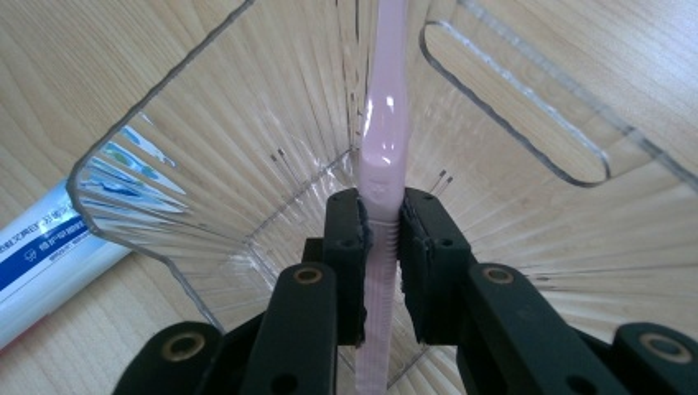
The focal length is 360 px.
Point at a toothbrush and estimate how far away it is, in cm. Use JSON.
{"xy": [386, 127], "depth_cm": 8.6}
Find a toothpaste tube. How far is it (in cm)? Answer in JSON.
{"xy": [55, 257], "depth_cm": 15.8}
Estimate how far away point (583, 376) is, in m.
0.047
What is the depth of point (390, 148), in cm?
8.6
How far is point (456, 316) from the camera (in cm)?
7.8
